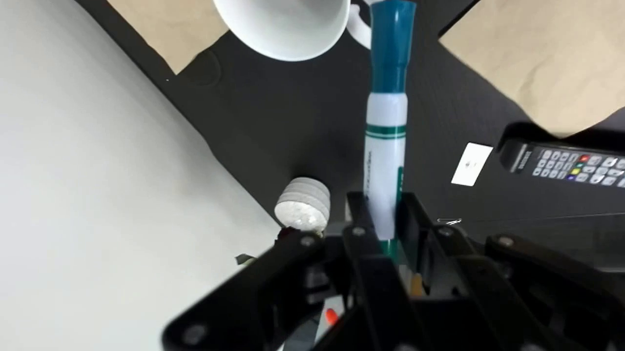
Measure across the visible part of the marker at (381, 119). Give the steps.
Actual size ≈ 1.7 cm
Endpoints: (366, 119), (406, 120)
Apparent size = √((406 − 366)² + (120 − 119)²) = 40 px
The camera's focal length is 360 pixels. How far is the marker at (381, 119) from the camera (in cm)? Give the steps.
Depth = focal length × actual size / apparent size = 360 × 1.7 / 40 = 15.3 cm
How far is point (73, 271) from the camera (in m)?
0.471
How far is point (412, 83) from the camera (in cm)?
35.7
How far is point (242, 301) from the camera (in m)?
0.092
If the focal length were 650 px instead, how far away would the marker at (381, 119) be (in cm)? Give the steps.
Depth = focal length × actual size / apparent size = 650 × 1.7 / 40 = 27.6 cm
